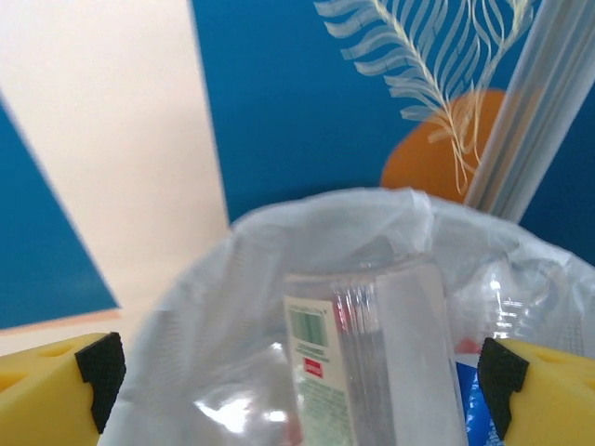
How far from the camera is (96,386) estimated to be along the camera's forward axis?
0.084 meters

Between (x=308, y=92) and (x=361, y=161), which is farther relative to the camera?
(x=361, y=161)

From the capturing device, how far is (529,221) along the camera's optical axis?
13.95 inches

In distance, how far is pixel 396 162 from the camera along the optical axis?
13.14 inches

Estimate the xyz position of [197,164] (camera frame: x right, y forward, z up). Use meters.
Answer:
(-0.077, 0.286, 0.046)

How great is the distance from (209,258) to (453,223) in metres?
0.159

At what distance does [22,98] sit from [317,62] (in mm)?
191

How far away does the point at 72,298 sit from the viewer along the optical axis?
34.6 centimetres

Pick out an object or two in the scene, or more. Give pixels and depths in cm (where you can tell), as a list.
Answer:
- blue-labelled bottle (470, 395)
- bag (279, 242): 24.5 cm

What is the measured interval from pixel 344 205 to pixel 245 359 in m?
0.128

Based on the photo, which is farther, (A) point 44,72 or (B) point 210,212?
(B) point 210,212

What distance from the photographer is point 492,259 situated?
237 mm

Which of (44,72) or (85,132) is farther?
(85,132)

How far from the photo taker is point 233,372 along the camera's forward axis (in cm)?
24.4

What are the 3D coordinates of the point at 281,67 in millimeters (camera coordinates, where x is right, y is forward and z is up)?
(-10, 252, 108)

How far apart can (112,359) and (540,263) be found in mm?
231

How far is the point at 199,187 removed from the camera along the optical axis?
0.299 m

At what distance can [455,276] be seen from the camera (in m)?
0.255
